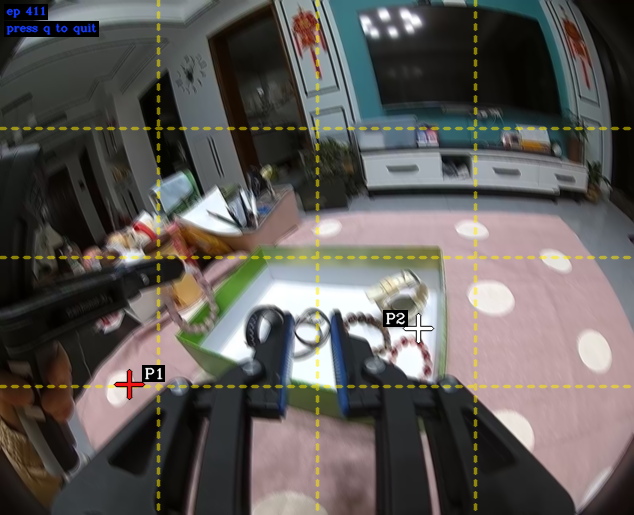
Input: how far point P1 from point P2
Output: Approx. 43.6 centimetres.
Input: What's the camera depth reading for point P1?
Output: Approx. 26.5 centimetres.
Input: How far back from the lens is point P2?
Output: Approx. 26.8 centimetres.
